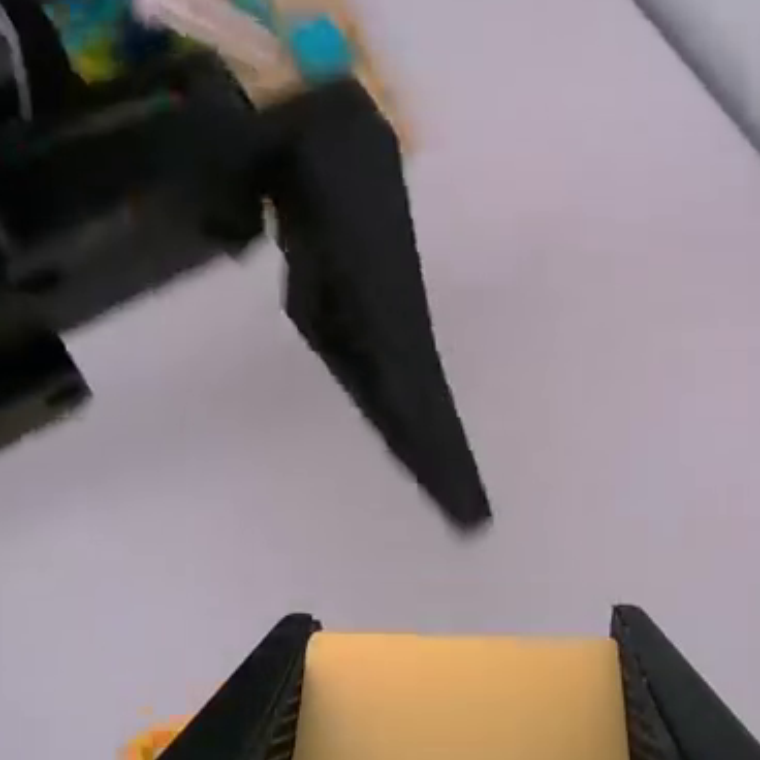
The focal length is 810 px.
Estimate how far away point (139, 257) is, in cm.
15.1
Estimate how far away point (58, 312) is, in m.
0.161
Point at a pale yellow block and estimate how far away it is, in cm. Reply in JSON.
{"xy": [434, 738], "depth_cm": 7.7}
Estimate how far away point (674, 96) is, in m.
0.532
